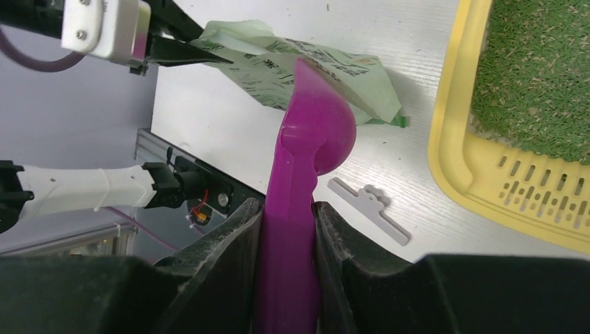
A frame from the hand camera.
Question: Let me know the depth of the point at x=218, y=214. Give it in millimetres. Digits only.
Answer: 669

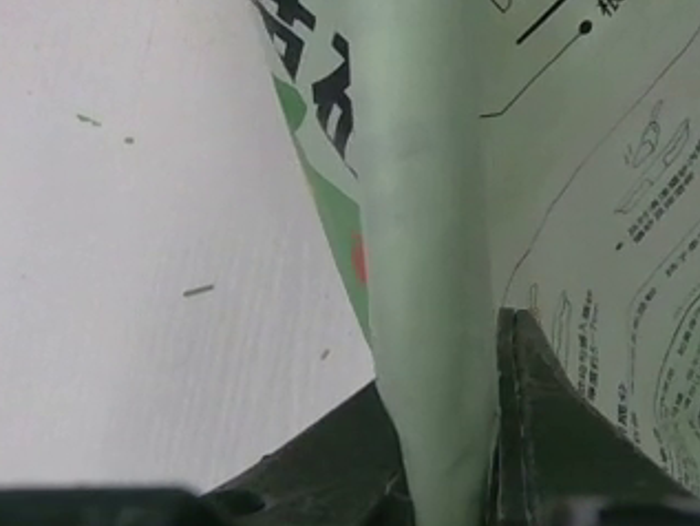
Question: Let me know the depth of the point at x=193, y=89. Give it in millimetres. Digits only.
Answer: 365

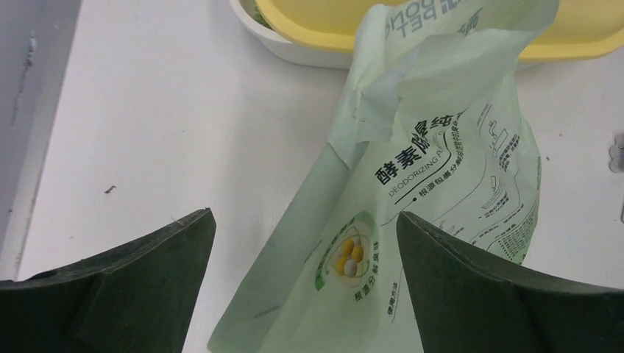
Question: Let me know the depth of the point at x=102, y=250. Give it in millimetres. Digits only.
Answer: 313

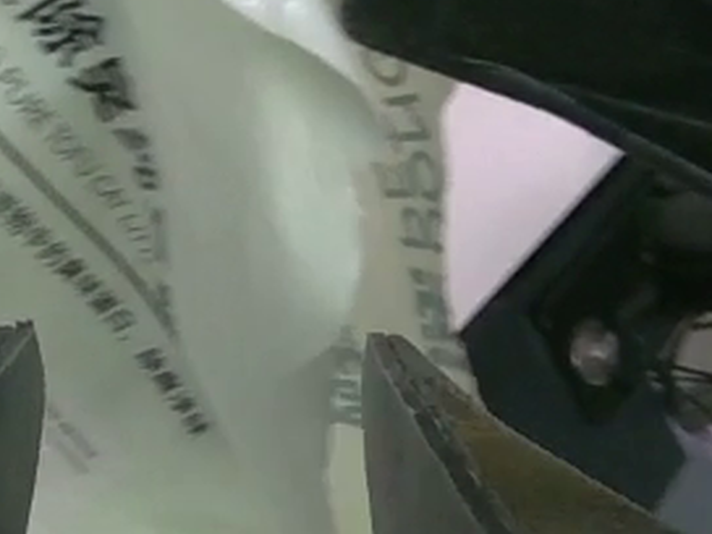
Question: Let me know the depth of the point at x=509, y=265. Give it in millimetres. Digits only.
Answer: 506

